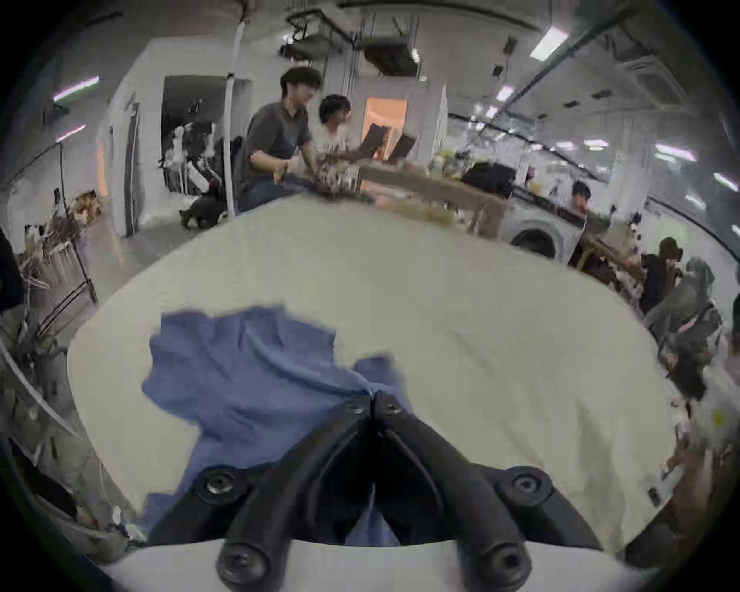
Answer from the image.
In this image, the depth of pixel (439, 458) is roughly 0.06 metres.
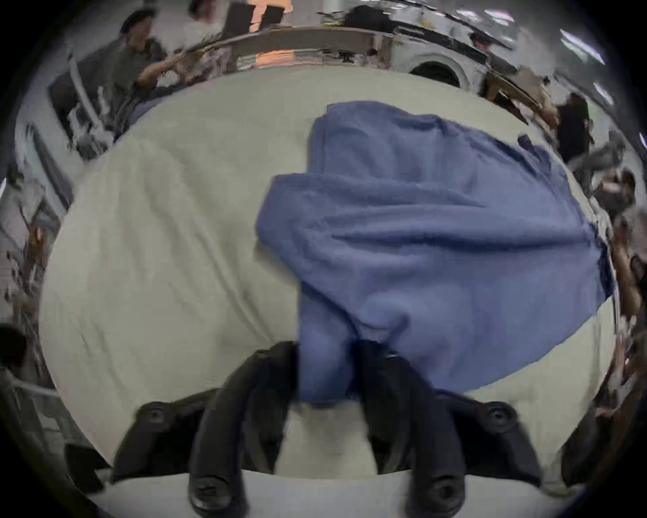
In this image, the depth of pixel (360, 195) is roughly 0.14 metres.
